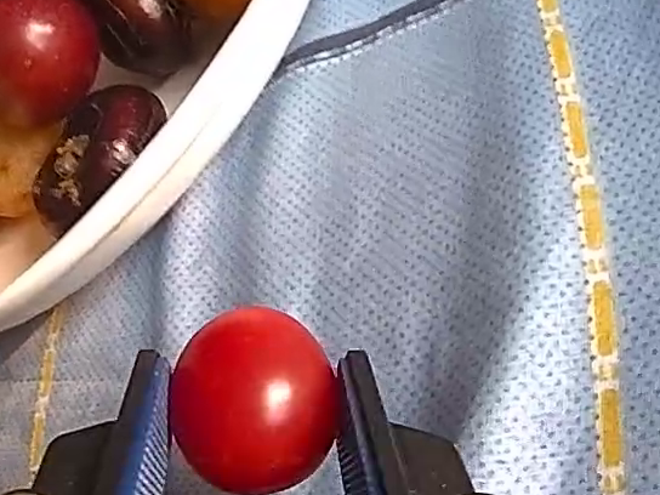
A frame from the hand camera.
(1) How wide is the red tomato seen at (252, 390), so I know how far to open the claw? Report lengths in millimetres. Return JSON.
Solution: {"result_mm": 28}
(2) Nearer to camera: the darker red fruit seen at (30, 45), or the red tomato seen at (252, 390)? Return JSON.
Solution: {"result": "red tomato"}
(3) What is the distance between the camera and the dark fruit seen at (112, 121)? Report lengths in millimetres. Return JSON.
Solution: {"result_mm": 194}
